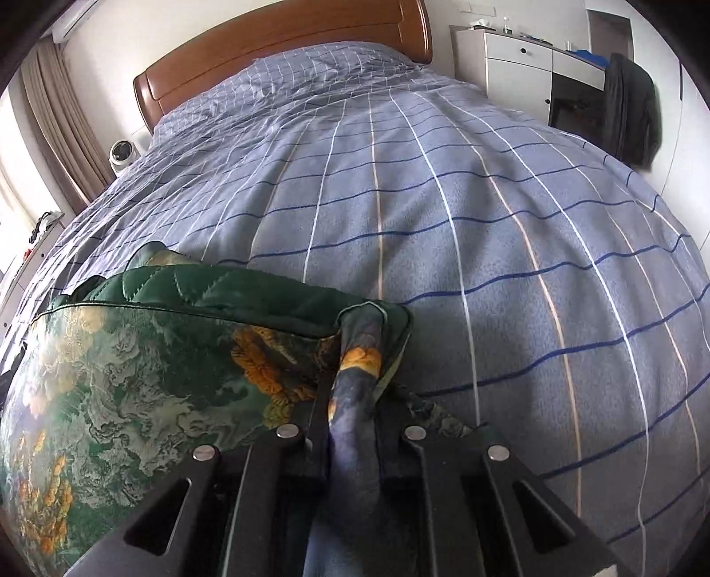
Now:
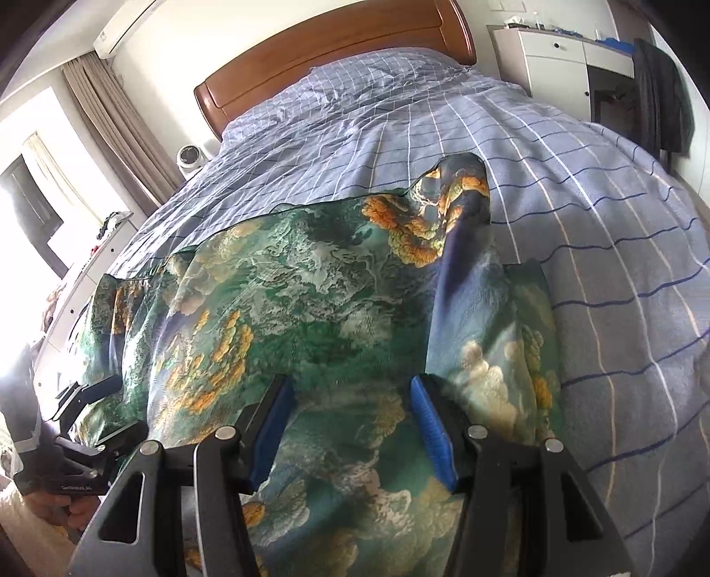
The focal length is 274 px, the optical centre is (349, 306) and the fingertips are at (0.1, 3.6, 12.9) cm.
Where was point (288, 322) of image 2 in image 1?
[102, 497]
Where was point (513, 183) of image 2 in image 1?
[474, 217]
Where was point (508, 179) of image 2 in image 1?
[467, 208]
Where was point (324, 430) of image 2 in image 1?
out of view
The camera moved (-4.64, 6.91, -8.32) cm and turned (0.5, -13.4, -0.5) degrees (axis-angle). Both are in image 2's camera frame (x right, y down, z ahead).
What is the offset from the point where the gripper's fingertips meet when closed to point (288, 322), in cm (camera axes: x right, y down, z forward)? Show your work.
In image 1: (102, 497)
Lens distortion: too large to triangulate
Depth by eye ≈ 14.8 cm
Right of the camera = (x - centre x) × depth / focal length = (288 - 349) × 14.8 / 274 = -3.3 cm
Down from the camera = (y - centre y) × depth / focal length = (322 - 306) × 14.8 / 274 = 0.9 cm
Offset = (right, down, depth) - fingertips = (-3.3, 0.9, 14.8) - (0.1, 3.6, 12.9) = (-3.4, -2.7, 1.9) cm
Would the fingertips close on that exact spot? no
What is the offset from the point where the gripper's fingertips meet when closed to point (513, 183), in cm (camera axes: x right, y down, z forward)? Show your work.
In image 1: (474, 217)
Lens distortion: too large to triangulate
Depth by eye ≈ 22.1 cm
Right of the camera ≈ 16.6 cm
Down from the camera ≈ -12.4 cm
Offset = (right, down, depth) - fingertips = (16.6, -12.4, 22.1) - (0.1, 3.6, 12.9) = (16.5, -16.0, 9.2) cm
Would the fingertips close on that exact spot? no
